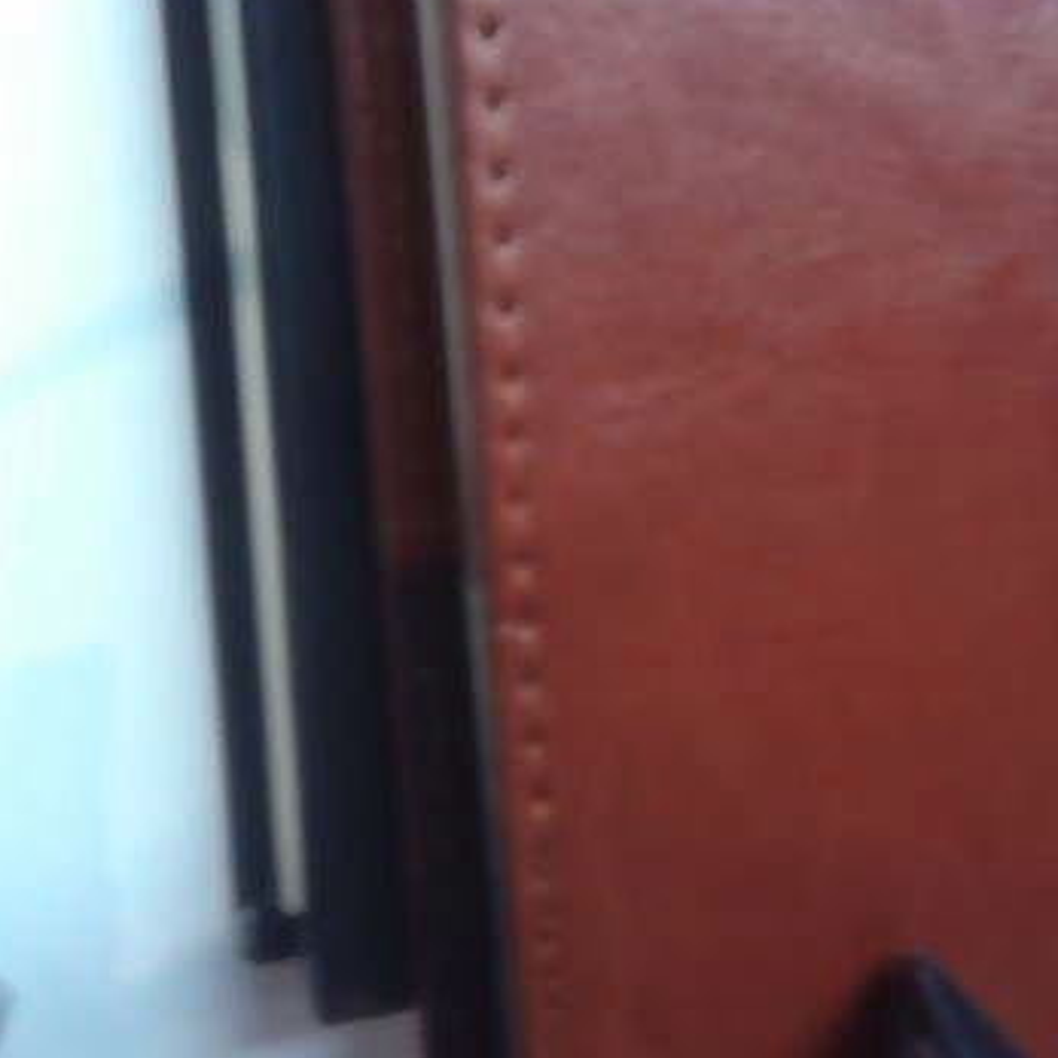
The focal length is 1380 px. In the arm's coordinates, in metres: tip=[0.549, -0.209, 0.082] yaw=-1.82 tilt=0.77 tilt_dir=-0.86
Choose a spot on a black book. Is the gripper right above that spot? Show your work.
Black book: at (336, 632)
Where the gripper would land: (357, 967)
Gap right in the picture ~ -0.004 m
Gap up in the picture ~ 0.026 m
Picture right, in the arm's axes = (cos(yaw), sin(yaw)) = (cos(-1.82), sin(-1.82)) = (-0.247, -0.969)
Picture up, in the arm's axes = (-sin(yaw), cos(yaw)) = (0.969, -0.247)
Move = gap right * picture right + gap up * picture up = -0.004 * (-0.247, -0.969) + 0.026 * (0.969, -0.247) = (0.026, -0.003) m
New position = tip + move = (0.549, -0.209) + (0.026, -0.003) = (0.575, -0.212) m
Length of the move = sqrt(0.026**2 + (-0.003)**2) = 0.026 m
Lined up (within 0.02 m)? 0.026 >= 0.02, so no
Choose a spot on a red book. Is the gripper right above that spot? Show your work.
Red book: at (980, 391)
Where the gripper would land: (357, 967)
Gap right in the picture ~ 0.037 m
Gap up in the picture ~ 0.045 m
Picture right, in the arm's axes = (cos(yaw), sin(yaw)) = (cos(-1.82), sin(-1.82)) = (-0.247, -0.969)
Picture up, in the arm's axes = (-sin(yaw), cos(yaw)) = (0.969, -0.247)
Move = gap right * picture right + gap up * picture up = 0.037 * (-0.247, -0.969) + 0.045 * (0.969, -0.247) = (0.034, -0.047) m
New position = tip + move = (0.549, -0.209) + (0.034, -0.047) = (0.583, -0.256) m
Length of the move = sqrt(0.034**2 + (-0.047)**2) = 0.058 m
Lined up (within 0.02 m)? 0.058 >= 0.02, so no
